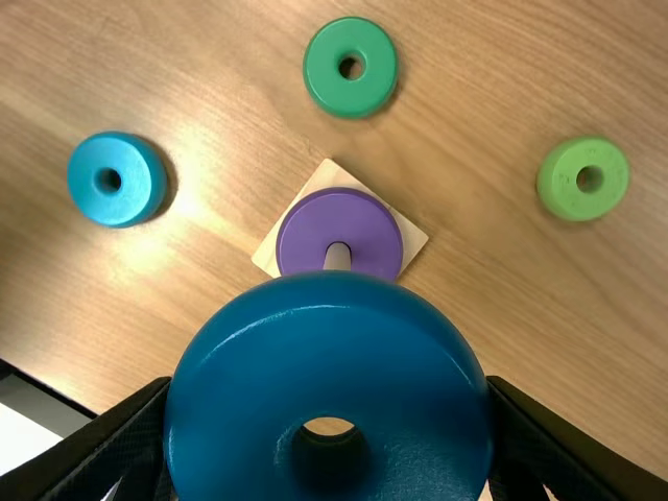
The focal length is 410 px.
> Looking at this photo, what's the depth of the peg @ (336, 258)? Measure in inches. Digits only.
8.5
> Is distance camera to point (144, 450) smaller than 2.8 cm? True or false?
False.
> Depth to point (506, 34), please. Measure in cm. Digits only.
25.3
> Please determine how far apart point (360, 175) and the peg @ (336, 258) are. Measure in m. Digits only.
0.080
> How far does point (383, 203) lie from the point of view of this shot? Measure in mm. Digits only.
254
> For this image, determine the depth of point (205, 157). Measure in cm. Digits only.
27.2
